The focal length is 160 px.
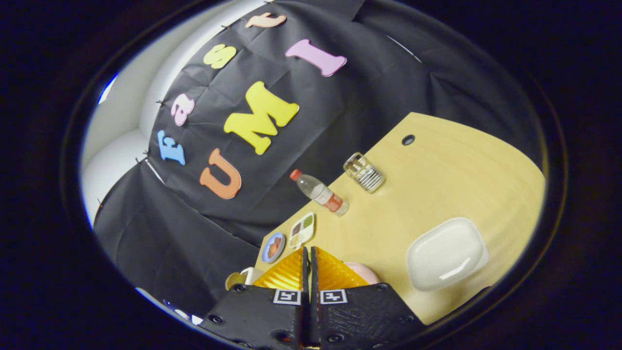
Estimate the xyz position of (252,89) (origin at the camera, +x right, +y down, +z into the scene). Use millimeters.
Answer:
(-327, -522, 644)

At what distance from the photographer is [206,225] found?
0.897 m

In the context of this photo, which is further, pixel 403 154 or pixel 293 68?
pixel 293 68

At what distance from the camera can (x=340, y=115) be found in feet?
2.331

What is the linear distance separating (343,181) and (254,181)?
1.672 feet

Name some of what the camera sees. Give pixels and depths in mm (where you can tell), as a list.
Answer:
- ribbed glass (364, 172)
- red cap (296, 175): 450 mm
- leafy greens (307, 220): 633 mm
- white rounded dish (446, 253)
- wooden table (437, 170): 312 mm
- blue-rimmed plate (273, 246): 662 mm

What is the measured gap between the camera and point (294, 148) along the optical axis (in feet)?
2.586

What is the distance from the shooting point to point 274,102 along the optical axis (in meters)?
0.685

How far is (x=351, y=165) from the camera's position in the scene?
18.32 inches

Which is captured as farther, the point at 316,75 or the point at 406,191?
the point at 316,75

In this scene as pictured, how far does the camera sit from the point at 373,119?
71.3 cm

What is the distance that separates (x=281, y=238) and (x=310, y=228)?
18.4 cm

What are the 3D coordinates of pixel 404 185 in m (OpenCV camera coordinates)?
(0.246, 0.027, 0.384)

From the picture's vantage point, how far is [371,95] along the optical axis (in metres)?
0.649

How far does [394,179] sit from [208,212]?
3.843ft

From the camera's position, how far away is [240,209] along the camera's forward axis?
0.935m

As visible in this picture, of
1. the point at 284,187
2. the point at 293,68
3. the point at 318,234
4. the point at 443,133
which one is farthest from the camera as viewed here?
the point at 284,187

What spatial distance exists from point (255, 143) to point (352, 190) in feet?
1.877
